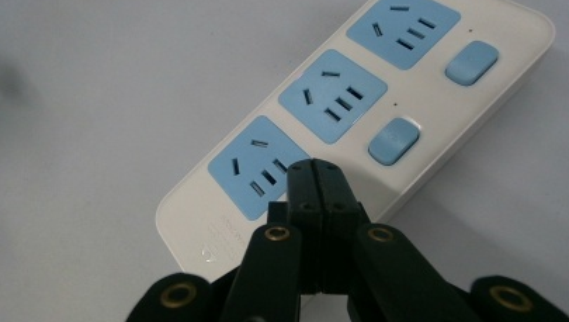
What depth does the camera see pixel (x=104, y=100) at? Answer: Along the camera's viewing axis, pixel (x=104, y=100) is 8.3 inches out.
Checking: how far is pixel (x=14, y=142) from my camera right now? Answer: From the viewpoint of this photo, pixel (x=14, y=142) is 8.9 inches away.
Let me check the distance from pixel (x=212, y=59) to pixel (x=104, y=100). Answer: The real-world distance between pixel (x=212, y=59) and pixel (x=104, y=100) is approximately 3.4 inches.
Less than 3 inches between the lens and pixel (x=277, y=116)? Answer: nope
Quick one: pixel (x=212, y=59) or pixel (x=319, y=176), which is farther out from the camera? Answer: Checking pixel (x=319, y=176) against pixel (x=212, y=59), the farther from the camera turns out to be pixel (x=212, y=59).
